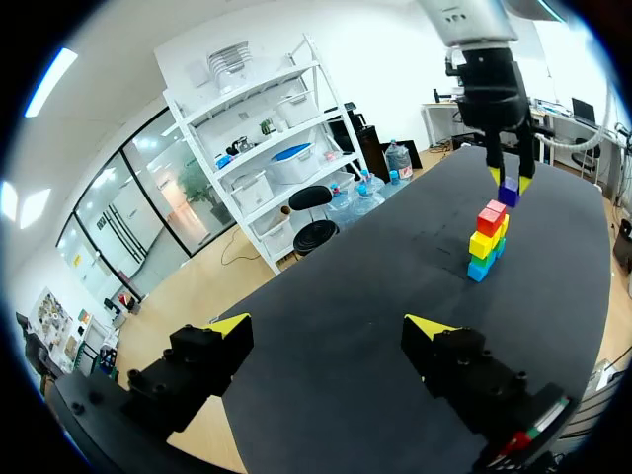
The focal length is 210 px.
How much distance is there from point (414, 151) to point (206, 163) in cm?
202.4

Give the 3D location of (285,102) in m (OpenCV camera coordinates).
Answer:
(-0.293, -1.021, 1.258)

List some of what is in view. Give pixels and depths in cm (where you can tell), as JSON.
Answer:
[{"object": "purple cube", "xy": [509, 193]}, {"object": "table", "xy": [326, 287], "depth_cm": 42.5}]

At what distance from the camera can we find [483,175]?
510mm

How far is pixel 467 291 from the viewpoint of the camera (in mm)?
288

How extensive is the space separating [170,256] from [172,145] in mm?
1750

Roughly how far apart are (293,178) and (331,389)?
146.3cm

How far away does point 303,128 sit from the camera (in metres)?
1.370

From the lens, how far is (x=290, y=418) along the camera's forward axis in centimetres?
23.1

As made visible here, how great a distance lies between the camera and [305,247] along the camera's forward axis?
1.259 meters

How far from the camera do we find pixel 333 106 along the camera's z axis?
6.212 ft

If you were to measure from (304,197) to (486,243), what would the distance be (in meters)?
1.180

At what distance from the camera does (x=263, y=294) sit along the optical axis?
0.476 meters

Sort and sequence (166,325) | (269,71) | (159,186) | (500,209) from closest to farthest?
(500,209), (269,71), (166,325), (159,186)

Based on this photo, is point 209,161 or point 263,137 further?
point 263,137

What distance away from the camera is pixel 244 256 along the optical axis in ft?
7.288

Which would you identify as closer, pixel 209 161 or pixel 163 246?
pixel 209 161

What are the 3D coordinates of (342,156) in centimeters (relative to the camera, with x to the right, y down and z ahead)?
(14.3, -74.8, 172.1)
